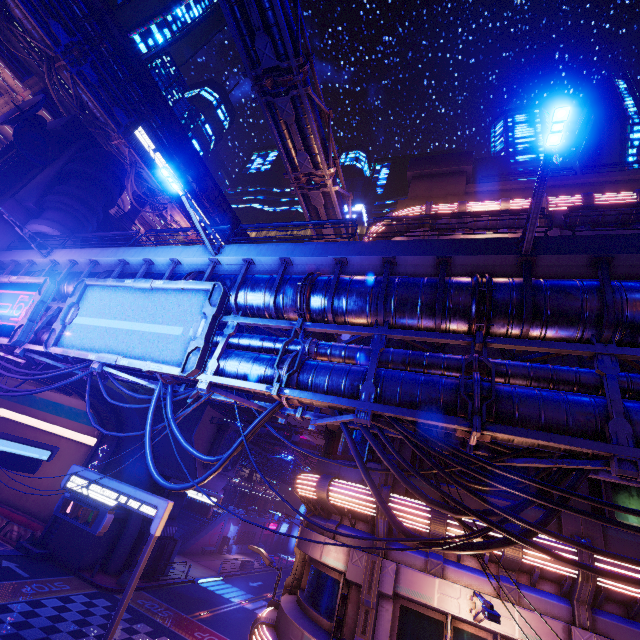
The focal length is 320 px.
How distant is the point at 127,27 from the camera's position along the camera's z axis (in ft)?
233

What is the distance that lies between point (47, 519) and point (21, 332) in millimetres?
24630

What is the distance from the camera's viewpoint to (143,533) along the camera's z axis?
27031 mm

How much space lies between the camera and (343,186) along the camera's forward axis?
20094mm

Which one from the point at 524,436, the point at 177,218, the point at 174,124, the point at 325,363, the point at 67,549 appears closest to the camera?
the point at 524,436

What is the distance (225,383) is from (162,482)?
134 inches

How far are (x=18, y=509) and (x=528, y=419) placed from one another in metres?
40.3

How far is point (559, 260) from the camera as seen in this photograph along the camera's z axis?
792 centimetres

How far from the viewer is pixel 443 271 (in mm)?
8664

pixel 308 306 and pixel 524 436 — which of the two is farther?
pixel 308 306

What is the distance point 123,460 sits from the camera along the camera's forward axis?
91.0 feet

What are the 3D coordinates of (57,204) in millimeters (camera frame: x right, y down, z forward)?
(-15458, -6801, 18844)

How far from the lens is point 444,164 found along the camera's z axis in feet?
70.0

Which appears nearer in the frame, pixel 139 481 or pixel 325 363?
pixel 325 363

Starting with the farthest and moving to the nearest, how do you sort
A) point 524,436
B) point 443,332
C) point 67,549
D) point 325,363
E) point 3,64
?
1. point 3,64
2. point 67,549
3. point 325,363
4. point 443,332
5. point 524,436

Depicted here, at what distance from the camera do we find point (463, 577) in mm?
8953

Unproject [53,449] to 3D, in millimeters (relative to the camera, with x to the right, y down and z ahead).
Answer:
(-16500, 8018, 19812)

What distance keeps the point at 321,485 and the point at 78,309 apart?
11.2 m

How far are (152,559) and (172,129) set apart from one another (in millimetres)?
49878

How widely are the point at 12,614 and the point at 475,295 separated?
2629 centimetres

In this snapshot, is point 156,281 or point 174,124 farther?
point 174,124

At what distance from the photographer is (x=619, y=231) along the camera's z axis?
520 inches

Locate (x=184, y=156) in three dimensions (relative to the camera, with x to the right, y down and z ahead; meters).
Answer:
(-19.58, -23.63, 46.25)
